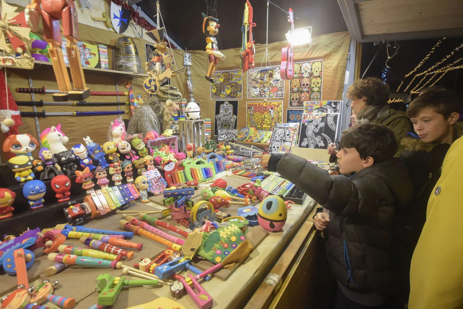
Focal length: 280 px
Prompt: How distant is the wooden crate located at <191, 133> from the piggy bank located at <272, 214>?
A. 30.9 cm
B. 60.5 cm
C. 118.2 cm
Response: C

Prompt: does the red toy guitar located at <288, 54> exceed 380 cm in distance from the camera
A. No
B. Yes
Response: A

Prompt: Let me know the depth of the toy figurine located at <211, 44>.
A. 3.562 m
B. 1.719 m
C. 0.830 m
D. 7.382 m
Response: B

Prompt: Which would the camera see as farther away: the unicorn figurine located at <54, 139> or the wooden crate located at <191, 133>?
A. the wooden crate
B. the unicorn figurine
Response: A

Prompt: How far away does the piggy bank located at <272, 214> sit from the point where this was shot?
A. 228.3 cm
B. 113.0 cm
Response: B

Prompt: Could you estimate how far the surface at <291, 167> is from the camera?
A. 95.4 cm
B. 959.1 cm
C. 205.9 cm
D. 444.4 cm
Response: A

